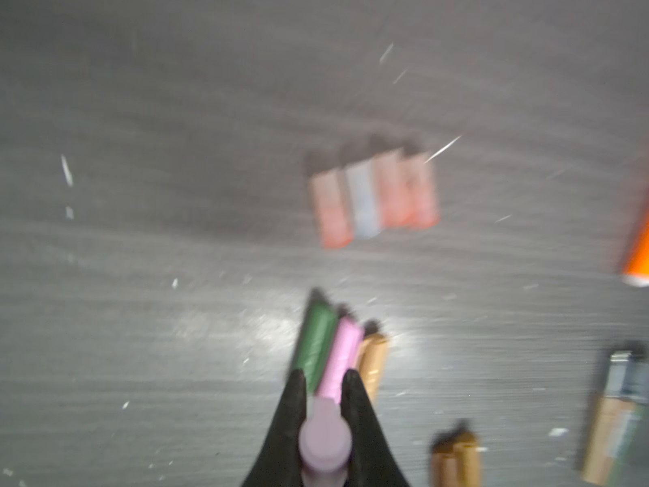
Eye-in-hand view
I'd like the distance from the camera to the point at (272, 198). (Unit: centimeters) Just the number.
14.3
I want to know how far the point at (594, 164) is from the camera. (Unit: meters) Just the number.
0.176
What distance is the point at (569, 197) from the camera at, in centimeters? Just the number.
17.8
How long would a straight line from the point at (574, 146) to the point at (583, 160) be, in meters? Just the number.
0.011
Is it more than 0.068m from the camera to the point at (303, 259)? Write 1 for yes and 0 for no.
1
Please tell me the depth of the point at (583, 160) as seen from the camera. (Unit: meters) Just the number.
0.173
